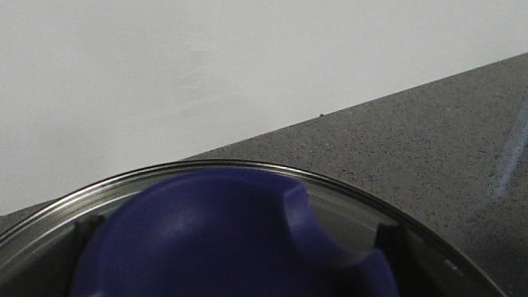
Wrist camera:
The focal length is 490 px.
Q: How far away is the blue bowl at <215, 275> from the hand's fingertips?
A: 0.022 metres in a straight line.
